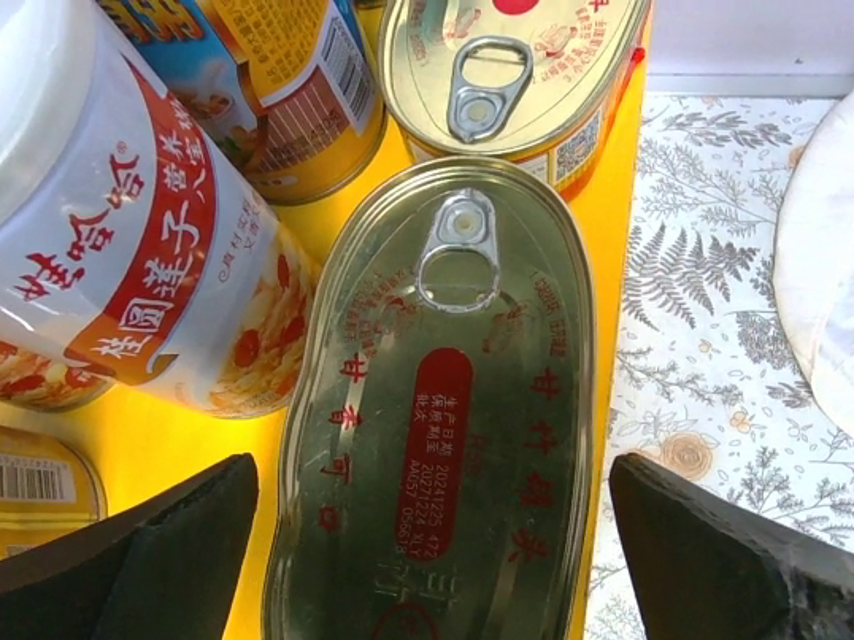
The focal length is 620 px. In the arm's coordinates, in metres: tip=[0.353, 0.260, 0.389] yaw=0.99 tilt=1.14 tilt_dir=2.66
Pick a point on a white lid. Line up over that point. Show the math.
White lid: pixel (7, 62)
Spot straight below the gripper: (434, 466)
Error right in the image ≈ -0.045 m
Error up in the image ≈ 0.048 m
Image right, in the arm's axes = (cos(yaw), sin(yaw)) = (cos(0.99), sin(0.99)) = (0.549, 0.836)
Image up, in the arm's axes = (-sin(yaw), cos(yaw)) = (-0.836, 0.549)
Move = error right · image right + error up · image up = -0.045 · (0.549, 0.836) + 0.048 · (-0.836, 0.549) = (-0.065, -0.011) m
Target = tip + move = (0.353, 0.260) + (-0.065, -0.011) = (0.288, 0.249) m
Length of the move = √((-0.065)² + (-0.011)²) = 0.066 m
Lined up already (within 0.02 m)? 0.066 ≥ 0.02, so no
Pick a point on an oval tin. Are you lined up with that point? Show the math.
Oval tin: pixel (437, 472)
Spot straight below the gripper: (434, 466)
Error right in the image ≈ 0.002 m
Error up in the image ≈ -0.003 m
Image right, in the arm's axes = (cos(yaw), sin(yaw)) = (cos(0.99), sin(0.99)) = (0.549, 0.836)
Image up, in the arm's axes = (-sin(yaw), cos(yaw)) = (-0.836, 0.549)
Move = error right · image right + error up · image up = 0.002 · (0.549, 0.836) + (-0.003) · (-0.836, 0.549) = (0.004, 0.000) m
Target = tip + move = (0.353, 0.260) + (0.004, 0.000) = (0.357, 0.260) m
Length of the move = √(0.004² + 0.000²) = 0.004 m
Lined up (within 0.02 m)? 0.004 < 0.02, so yes
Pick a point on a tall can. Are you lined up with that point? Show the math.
Tall can: pixel (94, 237)
Spot straight below the gripper: (434, 466)
Error right in the image ≈ -0.044 m
Error up in the image ≈ 0.031 m
Image right, in the arm's axes = (cos(yaw), sin(yaw)) = (cos(0.99), sin(0.99)) = (0.549, 0.836)
Image up, in the arm's axes = (-sin(yaw), cos(yaw)) = (-0.836, 0.549)
Move = error right · image right + error up · image up = -0.044 · (0.549, 0.836) + 0.031 · (-0.836, 0.549) = (-0.050, -0.020) m
Target = tip + move = (0.353, 0.260) + (-0.050, -0.020) = (0.303, 0.240) m
Length of the move = √((-0.050)² + (-0.020)²) = 0.054 m
Lined up (within 0.02 m)? 0.054 ≥ 0.02, so no
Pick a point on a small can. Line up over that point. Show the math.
Small can: pixel (275, 78)
Spot straight below the gripper: (434, 466)
Error right in the image ≈ -0.037 m
Error up in the image ≈ 0.099 m
Image right, in the arm's axes = (cos(yaw), sin(yaw)) = (cos(0.99), sin(0.99)) = (0.549, 0.836)
Image up, in the arm's axes = (-sin(yaw), cos(yaw)) = (-0.836, 0.549)
Move = error right · image right + error up · image up = -0.037 · (0.549, 0.836) + 0.099 · (-0.836, 0.549) = (-0.103, 0.023) m
Target = tip + move = (0.353, 0.260) + (-0.103, 0.023) = (0.250, 0.283) m
Length of the move = √((-0.103)² + 0.023²) = 0.106 m
Lined up already (within 0.02 m)? 0.106 ≥ 0.02, so no
